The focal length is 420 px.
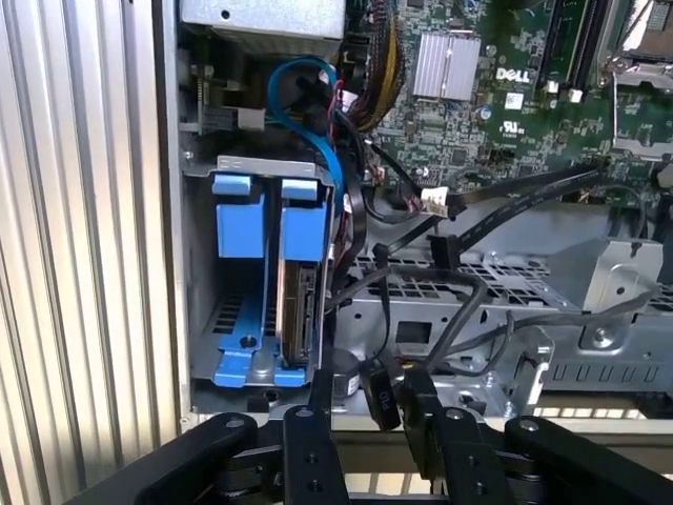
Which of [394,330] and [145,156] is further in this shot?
[145,156]

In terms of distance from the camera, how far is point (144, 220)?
0.349 metres

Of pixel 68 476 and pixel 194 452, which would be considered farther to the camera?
pixel 68 476

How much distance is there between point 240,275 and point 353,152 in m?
0.155

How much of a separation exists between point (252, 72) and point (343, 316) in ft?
0.534

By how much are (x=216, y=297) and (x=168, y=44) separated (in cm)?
17.2

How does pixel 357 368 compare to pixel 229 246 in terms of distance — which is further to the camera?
pixel 357 368

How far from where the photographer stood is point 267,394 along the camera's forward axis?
0.755 ft

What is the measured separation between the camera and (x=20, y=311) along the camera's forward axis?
0.368 m

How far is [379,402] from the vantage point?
6.04 inches

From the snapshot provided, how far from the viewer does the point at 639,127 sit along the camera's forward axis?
0.330 metres

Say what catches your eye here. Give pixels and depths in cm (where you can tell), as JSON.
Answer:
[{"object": "perforated metal cage", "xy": [505, 284], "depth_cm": 32.8}, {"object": "disk", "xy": [302, 316], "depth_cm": 22.2}, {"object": "black wire connector", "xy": [379, 394]}]

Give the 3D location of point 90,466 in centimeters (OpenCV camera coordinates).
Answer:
(-26.0, 22.1, 43.3)

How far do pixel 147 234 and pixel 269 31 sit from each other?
245 mm

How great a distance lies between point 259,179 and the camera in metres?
0.198

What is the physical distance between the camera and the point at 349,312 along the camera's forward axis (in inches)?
11.04

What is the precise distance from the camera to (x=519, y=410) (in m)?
0.250

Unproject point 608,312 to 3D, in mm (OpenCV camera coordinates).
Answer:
(165, 34, 250)
